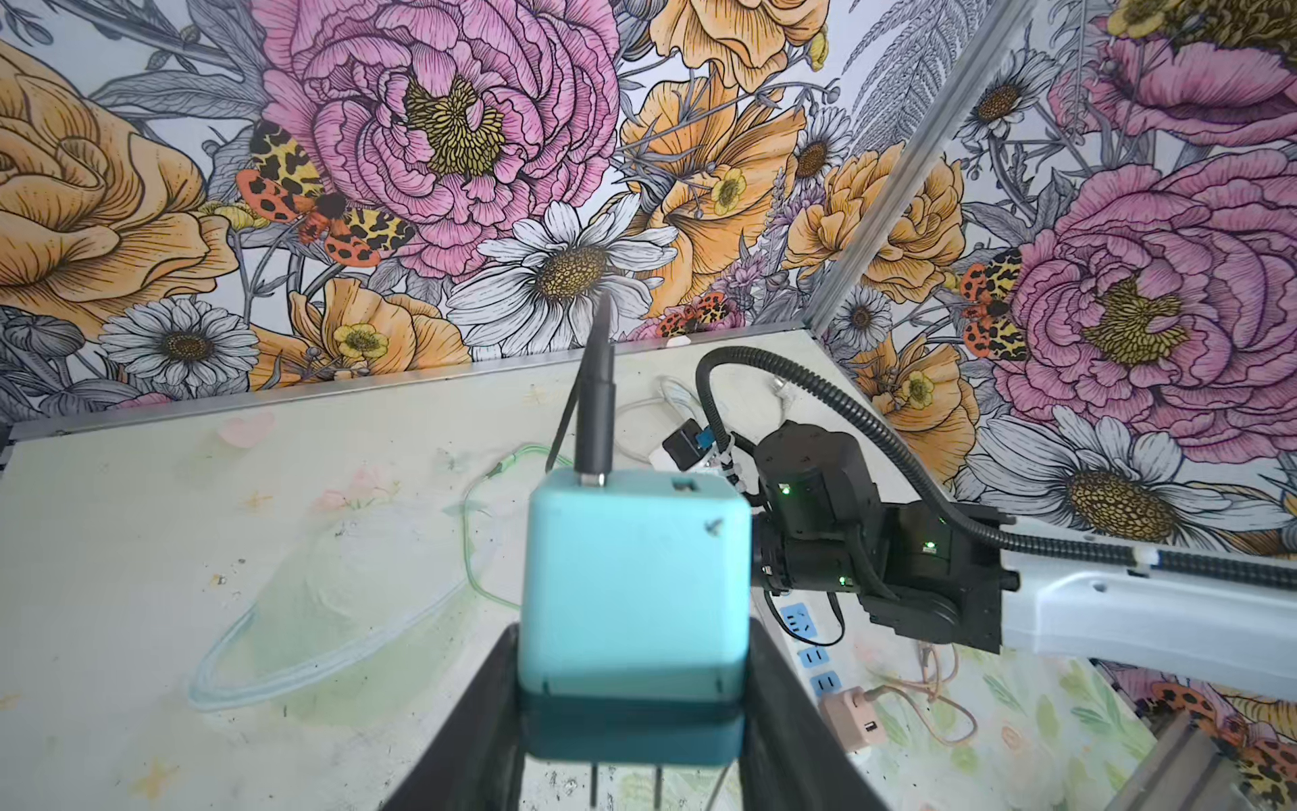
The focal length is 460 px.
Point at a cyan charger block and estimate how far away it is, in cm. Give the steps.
Pixel: (637, 581)
Opposite edges: (524, 580), (748, 590)
Size in the image = sqrt((748 - 524)**2 + (590 - 580)**2) = 224 px
Physical size ~ 3.9 cm
Depth = focal length * physical size / size in the image = 460 * 3.9 / 224 = 8.0 cm
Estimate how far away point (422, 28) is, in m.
0.405
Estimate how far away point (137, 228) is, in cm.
42.2
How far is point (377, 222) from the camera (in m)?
0.502
